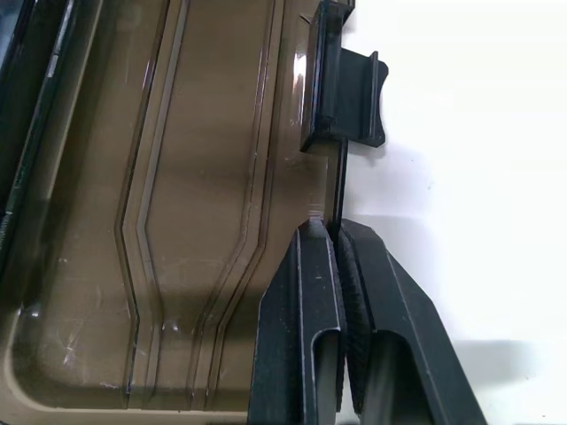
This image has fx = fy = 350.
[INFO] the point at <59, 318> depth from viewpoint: 8.6 cm.
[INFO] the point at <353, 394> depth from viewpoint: 6.6 cm.
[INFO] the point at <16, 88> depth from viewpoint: 9.3 cm.
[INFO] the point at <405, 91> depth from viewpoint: 12.8 cm.
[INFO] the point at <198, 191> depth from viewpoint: 9.9 cm.
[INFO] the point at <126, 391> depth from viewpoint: 8.5 cm.
